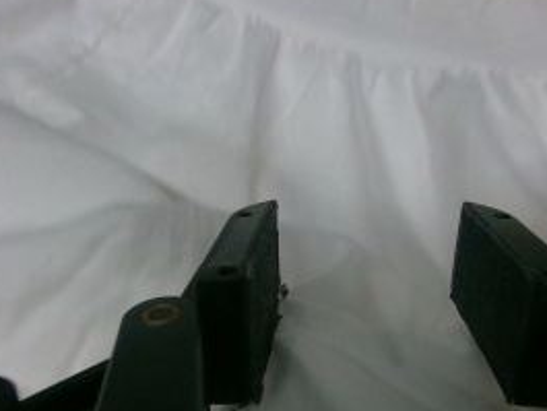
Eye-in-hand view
Prompt: Tell me the distance from the camera to the surface at column 296, row 21. Give it in inches.
Response: 8 inches.

Prompt: How distant is the surface at column 296, row 21 from the surface at column 465, row 50, in inches?
Response: 3 inches.

Prompt: Range to the surface at column 465, row 50, in inches?
Response: 8 inches.

